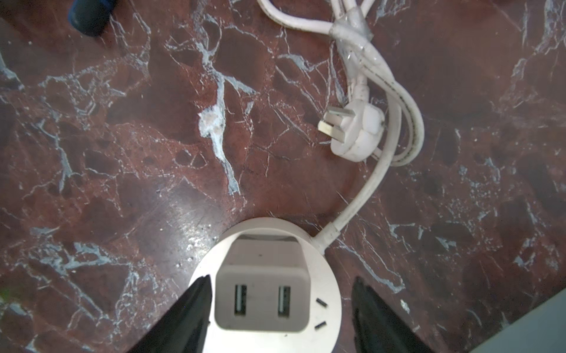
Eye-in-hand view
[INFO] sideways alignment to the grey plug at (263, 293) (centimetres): left by 0.7
